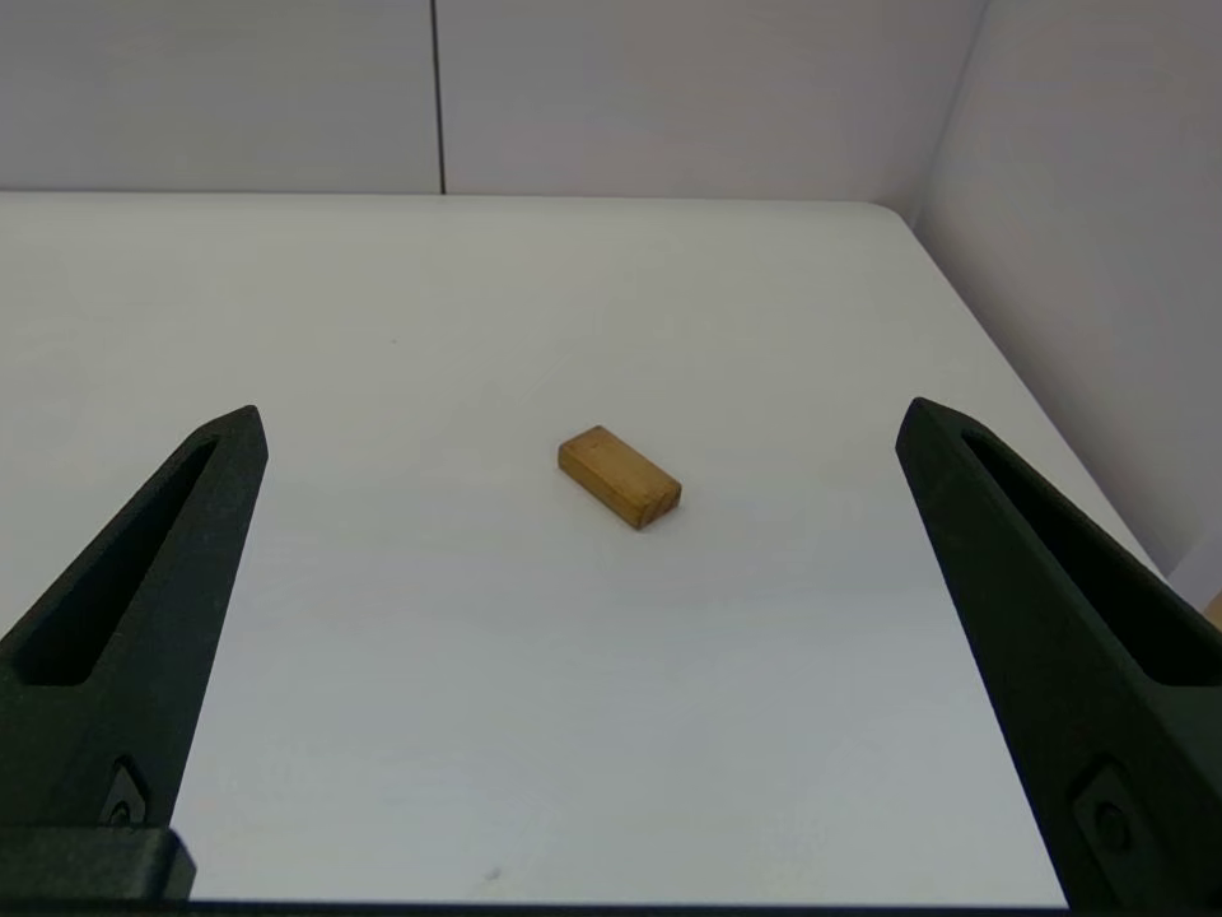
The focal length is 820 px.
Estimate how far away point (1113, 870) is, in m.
0.075
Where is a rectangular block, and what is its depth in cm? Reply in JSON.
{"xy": [620, 478], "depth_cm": 39.3}
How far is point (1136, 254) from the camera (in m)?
0.418
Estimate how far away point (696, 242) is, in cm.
63.2
